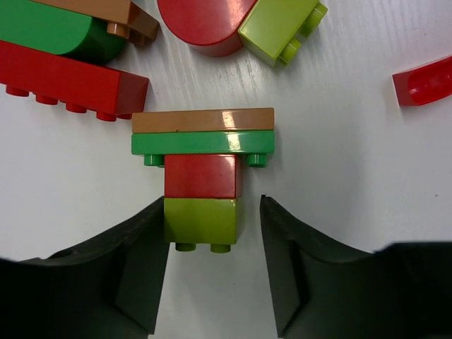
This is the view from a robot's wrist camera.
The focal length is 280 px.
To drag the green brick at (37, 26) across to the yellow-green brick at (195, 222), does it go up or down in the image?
down

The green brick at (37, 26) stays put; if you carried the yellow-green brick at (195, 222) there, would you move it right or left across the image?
left

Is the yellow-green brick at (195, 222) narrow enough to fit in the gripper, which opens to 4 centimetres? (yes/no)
yes

